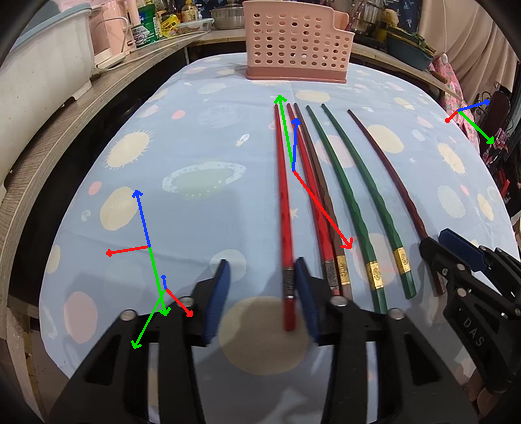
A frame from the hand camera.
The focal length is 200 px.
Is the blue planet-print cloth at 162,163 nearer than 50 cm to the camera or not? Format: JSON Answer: {"estimate": true}
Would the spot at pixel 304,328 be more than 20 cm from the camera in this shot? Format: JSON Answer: {"estimate": false}
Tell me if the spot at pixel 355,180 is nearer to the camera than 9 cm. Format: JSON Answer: {"estimate": false}
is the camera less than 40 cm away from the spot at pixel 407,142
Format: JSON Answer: {"estimate": true}
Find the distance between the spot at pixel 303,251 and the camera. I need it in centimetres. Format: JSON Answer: {"estimate_cm": 13.3}
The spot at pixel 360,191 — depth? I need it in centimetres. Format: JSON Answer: {"estimate_cm": 15.9}
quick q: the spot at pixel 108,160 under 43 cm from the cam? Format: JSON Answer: {"estimate": true}
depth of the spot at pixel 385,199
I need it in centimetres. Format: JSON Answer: {"estimate_cm": 15.5}
